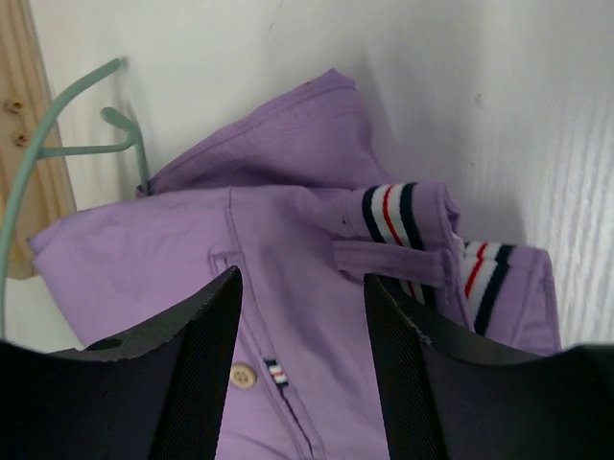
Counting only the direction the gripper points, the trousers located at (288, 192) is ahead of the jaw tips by 0.04 m.
